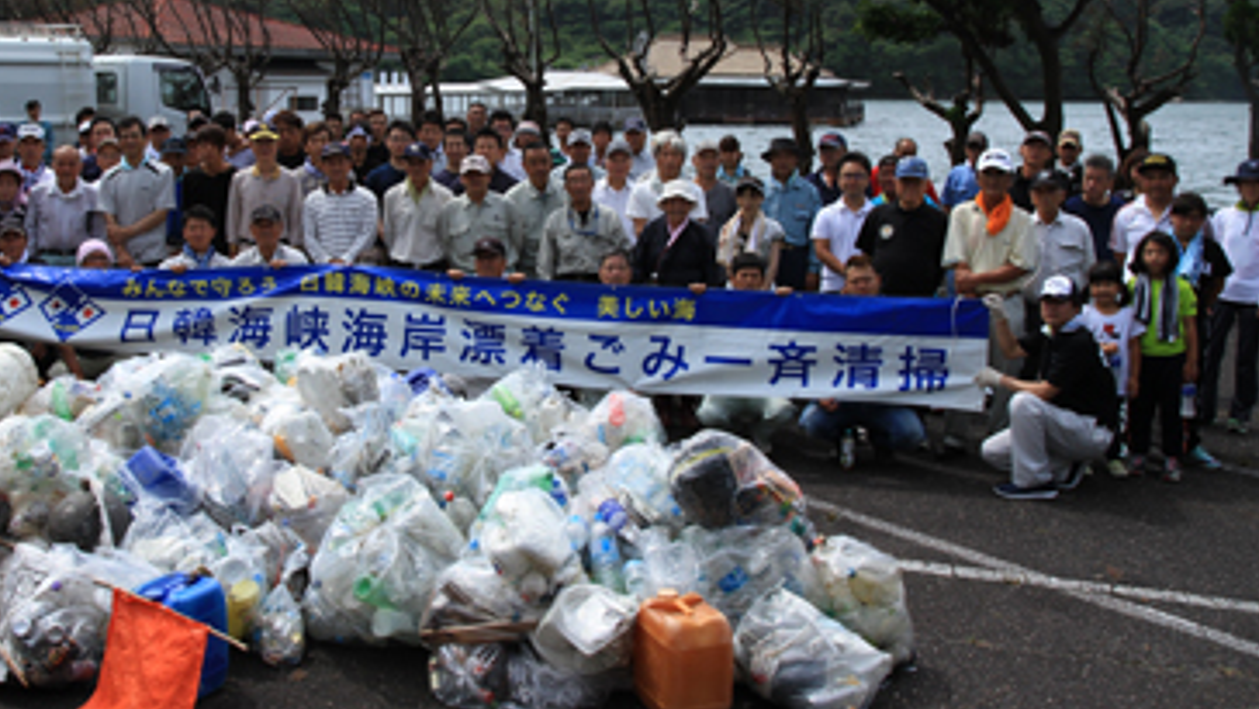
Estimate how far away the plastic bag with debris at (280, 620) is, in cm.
450.4
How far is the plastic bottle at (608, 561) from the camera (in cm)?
454.1
